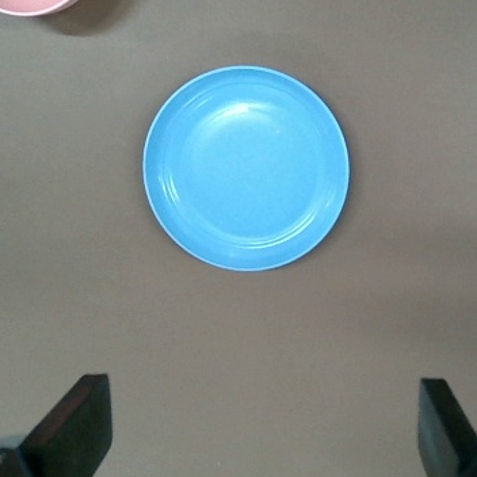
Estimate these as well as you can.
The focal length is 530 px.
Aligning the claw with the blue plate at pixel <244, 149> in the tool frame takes four centimetres left and seven centimetres up.
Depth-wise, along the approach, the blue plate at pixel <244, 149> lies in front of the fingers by thirty-seven centimetres.
